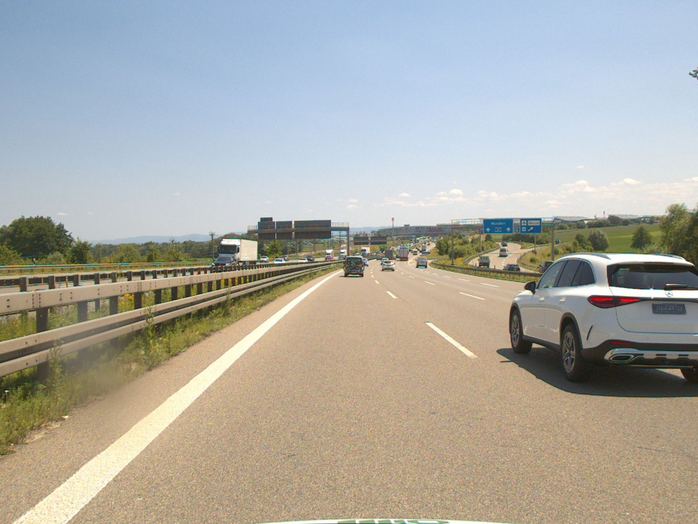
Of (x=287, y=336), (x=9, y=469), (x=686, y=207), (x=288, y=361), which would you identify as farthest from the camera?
(x=686, y=207)

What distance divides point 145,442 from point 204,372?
3.77 m

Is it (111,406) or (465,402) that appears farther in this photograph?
(465,402)

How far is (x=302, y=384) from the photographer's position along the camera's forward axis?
8.82 m

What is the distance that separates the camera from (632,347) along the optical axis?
296 inches

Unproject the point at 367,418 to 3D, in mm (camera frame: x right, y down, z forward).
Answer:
(183, 1469, 6944)

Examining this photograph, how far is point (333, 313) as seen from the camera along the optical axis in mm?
21008

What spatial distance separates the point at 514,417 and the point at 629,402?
161 cm

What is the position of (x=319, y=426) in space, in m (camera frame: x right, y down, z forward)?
(-0.27, 1.45, 6.56)

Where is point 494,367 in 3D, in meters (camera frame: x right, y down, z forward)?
(2.12, 1.47, 10.26)

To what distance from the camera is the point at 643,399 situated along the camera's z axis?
8.11 m

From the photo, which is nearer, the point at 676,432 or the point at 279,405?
the point at 676,432

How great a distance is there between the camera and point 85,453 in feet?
18.4

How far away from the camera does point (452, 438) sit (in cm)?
622

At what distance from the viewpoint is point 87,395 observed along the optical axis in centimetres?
750

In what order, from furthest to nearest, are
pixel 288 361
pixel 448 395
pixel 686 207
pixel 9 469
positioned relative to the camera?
pixel 686 207 > pixel 288 361 > pixel 448 395 > pixel 9 469

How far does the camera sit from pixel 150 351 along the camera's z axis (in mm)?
10589

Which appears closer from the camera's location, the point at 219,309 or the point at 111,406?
the point at 111,406

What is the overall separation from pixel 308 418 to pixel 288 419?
0.64ft

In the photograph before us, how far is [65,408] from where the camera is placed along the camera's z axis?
6.86 meters

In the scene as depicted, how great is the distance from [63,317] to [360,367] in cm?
615

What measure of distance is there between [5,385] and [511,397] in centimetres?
572

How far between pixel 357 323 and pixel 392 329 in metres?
1.75
